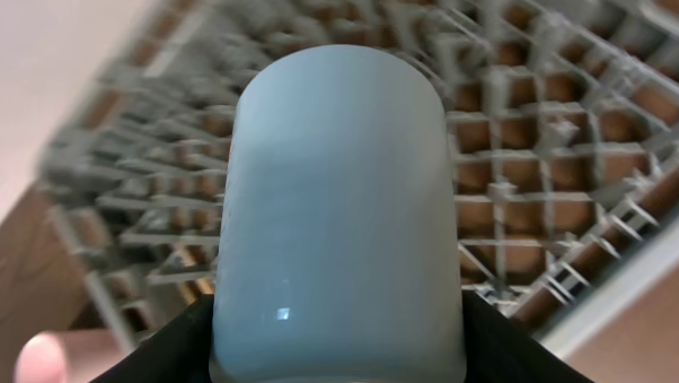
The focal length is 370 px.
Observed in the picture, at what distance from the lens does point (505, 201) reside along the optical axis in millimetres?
308

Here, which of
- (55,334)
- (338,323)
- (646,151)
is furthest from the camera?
(55,334)

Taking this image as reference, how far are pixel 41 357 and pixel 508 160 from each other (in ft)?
1.714

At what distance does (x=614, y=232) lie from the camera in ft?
0.910

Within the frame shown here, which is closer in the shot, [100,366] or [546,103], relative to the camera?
[546,103]

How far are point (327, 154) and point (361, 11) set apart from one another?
337mm

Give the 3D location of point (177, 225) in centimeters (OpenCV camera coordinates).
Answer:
(-19.2, 4.0, 43.6)

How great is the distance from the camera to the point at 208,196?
0.427 m

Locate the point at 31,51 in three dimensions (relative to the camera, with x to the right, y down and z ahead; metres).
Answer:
(-0.381, -0.173, 0.450)

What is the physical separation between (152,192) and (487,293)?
1.290ft

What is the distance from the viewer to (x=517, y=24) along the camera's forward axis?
1.035ft

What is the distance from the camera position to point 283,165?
84 millimetres

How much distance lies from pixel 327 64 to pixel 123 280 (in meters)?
0.378

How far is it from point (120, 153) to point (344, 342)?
0.485 metres

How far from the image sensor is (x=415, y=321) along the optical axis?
0.246 feet

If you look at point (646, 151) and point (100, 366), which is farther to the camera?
point (100, 366)

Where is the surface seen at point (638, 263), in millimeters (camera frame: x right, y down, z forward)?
(215, 52, 258)

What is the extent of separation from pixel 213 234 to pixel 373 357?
0.372 meters

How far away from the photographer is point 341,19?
1.253 feet

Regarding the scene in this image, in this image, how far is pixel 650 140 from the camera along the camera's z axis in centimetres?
27.2

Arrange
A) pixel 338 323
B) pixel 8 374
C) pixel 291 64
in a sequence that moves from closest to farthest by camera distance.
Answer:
1. pixel 338 323
2. pixel 291 64
3. pixel 8 374

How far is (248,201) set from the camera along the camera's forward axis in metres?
0.086

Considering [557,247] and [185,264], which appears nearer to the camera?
[557,247]
